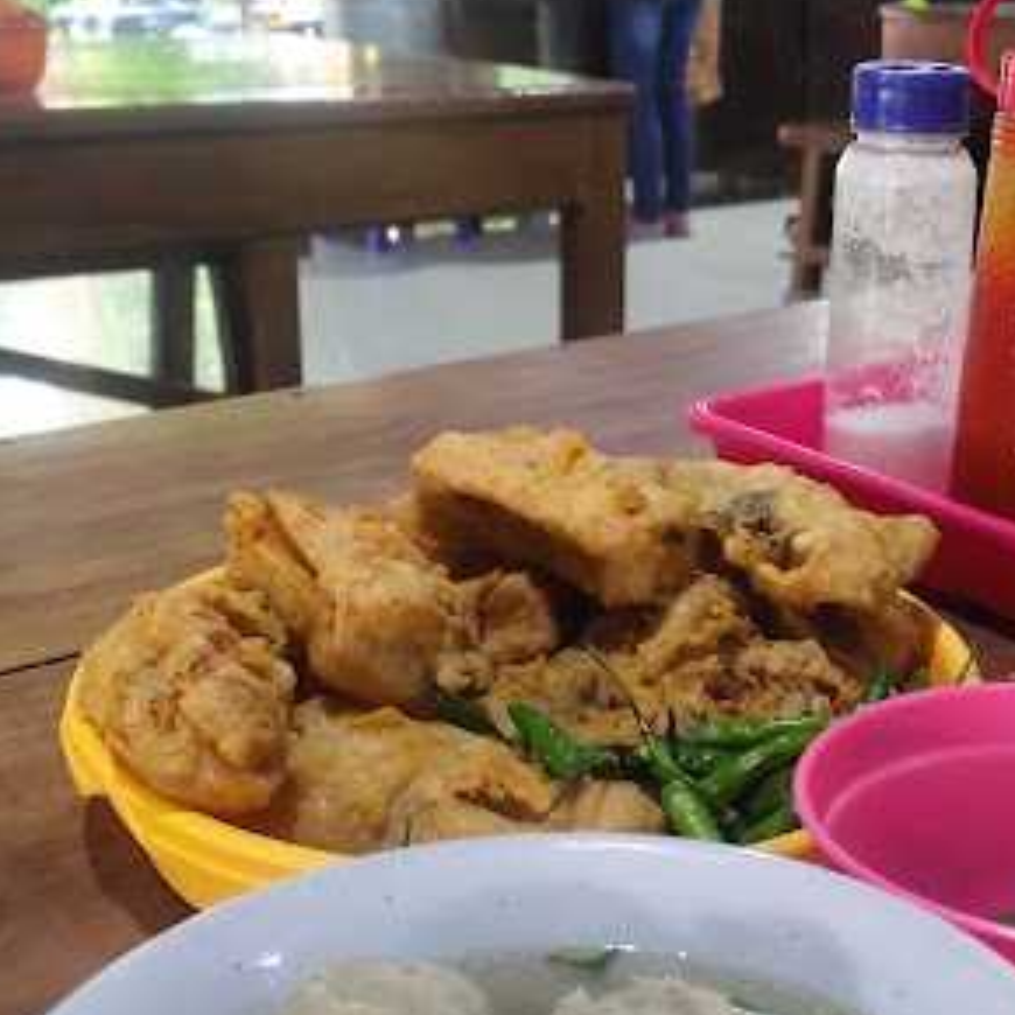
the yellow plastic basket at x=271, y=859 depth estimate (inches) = 18.6
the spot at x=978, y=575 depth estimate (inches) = 26.3
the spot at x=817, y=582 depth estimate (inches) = 22.4
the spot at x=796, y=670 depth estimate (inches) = 22.2
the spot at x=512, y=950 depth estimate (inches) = 16.9
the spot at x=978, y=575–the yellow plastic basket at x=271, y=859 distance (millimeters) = 262
